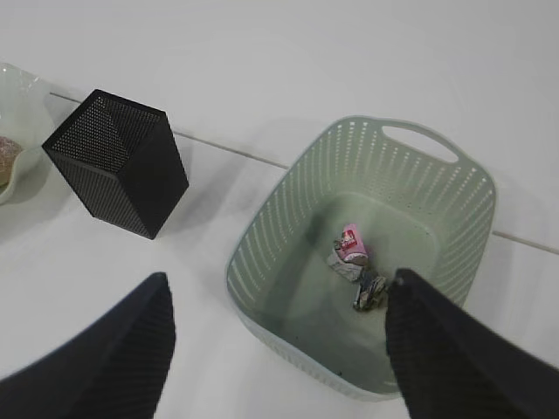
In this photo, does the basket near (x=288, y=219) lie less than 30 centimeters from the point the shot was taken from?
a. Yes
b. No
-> b.
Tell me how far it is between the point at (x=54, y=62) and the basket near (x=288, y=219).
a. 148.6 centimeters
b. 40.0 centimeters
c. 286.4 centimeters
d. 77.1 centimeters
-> b.
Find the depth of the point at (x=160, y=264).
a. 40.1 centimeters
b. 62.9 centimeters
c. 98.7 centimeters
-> a.
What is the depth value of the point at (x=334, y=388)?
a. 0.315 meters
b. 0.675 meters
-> a.
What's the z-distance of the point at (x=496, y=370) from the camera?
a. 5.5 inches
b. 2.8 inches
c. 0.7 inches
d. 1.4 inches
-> b.
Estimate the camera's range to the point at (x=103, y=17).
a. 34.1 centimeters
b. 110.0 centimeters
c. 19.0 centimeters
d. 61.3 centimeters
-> d.
